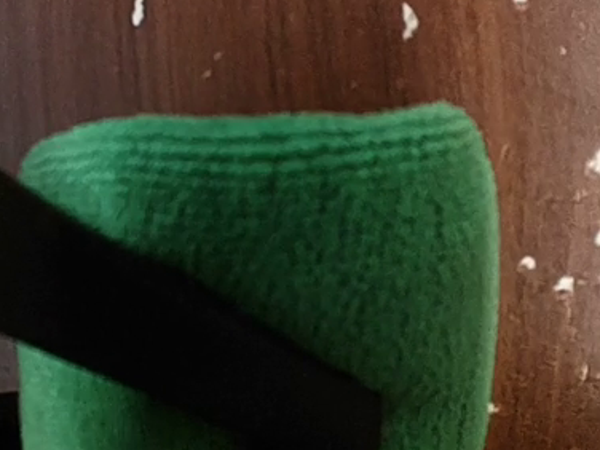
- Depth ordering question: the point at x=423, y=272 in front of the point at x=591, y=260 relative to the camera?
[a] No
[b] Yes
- [b] Yes
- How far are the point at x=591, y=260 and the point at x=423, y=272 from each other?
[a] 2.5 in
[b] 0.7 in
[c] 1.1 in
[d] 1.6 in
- [d] 1.6 in
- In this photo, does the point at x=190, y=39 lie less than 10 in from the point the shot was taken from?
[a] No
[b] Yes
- [b] Yes
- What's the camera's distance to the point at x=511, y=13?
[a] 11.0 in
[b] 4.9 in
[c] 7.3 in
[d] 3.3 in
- [d] 3.3 in
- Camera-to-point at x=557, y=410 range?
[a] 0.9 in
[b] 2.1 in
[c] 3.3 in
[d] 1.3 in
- [c] 3.3 in
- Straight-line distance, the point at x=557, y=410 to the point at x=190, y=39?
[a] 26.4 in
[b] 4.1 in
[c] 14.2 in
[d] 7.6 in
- [b] 4.1 in
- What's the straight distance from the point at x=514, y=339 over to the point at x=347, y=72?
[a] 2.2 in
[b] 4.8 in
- [a] 2.2 in
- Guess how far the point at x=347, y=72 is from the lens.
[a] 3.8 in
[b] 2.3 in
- [a] 3.8 in
